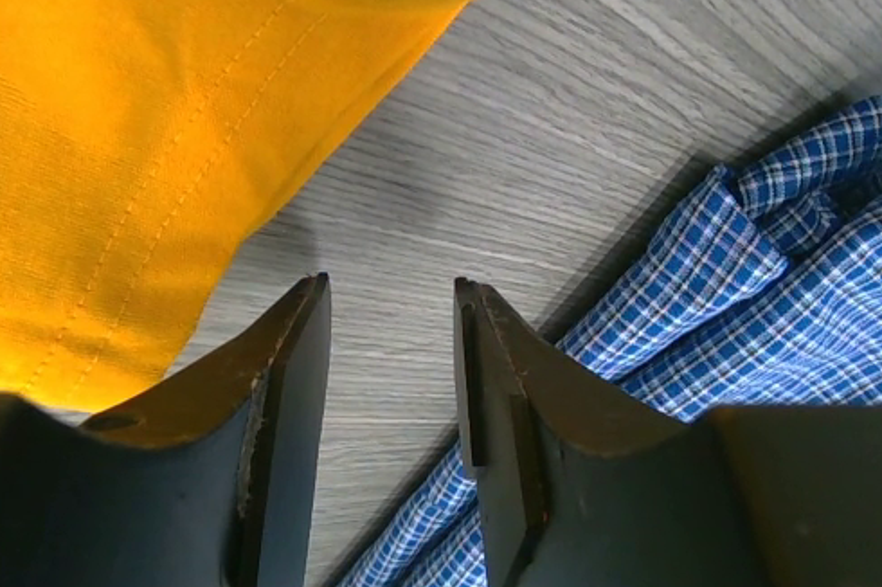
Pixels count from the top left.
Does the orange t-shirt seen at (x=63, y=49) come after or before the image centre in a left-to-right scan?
before
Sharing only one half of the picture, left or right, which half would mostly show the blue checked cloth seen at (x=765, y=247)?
right
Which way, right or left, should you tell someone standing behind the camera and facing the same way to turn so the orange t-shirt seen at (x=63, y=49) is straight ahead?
left
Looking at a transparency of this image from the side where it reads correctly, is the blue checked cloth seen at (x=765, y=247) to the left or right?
right
